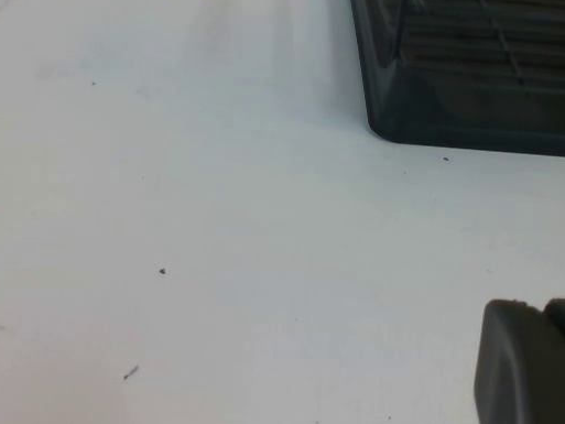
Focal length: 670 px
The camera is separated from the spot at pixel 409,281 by 30.7 cm.
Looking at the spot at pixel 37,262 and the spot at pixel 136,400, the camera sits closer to the spot at pixel 136,400.
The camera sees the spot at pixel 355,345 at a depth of 28.1 cm.
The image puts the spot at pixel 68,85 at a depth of 41.0 cm.
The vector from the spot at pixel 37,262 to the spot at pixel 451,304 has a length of 18.9 cm.
